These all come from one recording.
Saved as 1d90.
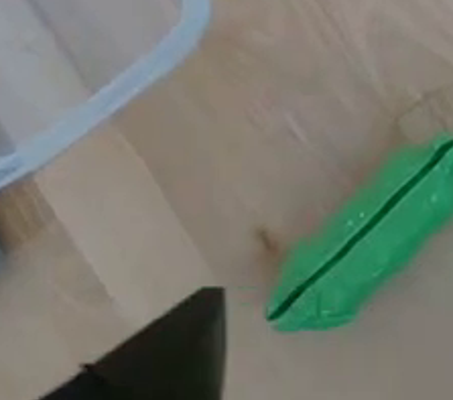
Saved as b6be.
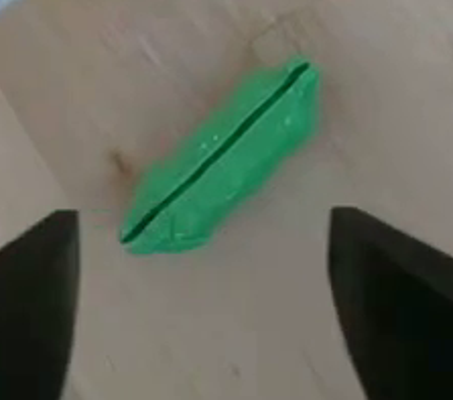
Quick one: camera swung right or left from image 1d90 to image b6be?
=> right
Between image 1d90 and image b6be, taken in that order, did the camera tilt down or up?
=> down
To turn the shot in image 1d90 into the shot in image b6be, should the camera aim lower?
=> yes
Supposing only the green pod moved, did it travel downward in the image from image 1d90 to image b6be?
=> no
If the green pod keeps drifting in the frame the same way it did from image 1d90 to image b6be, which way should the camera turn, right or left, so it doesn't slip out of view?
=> left
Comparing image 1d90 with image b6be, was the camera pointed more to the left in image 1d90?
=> yes
